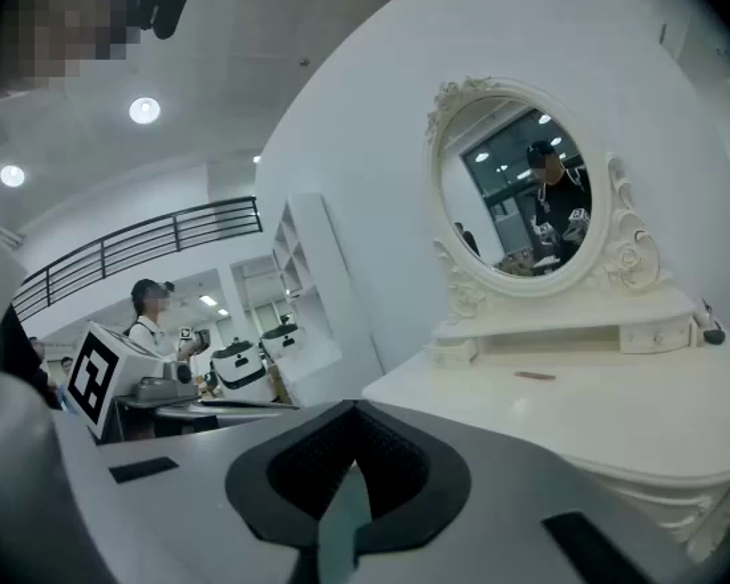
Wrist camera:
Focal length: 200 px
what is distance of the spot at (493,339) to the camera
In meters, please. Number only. 0.595
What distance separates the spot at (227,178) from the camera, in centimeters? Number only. 344.7
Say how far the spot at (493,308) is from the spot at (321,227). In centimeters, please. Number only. 114.4
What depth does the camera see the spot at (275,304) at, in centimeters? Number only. 377.7
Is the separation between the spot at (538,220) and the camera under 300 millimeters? No
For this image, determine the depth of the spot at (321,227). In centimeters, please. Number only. 133.8
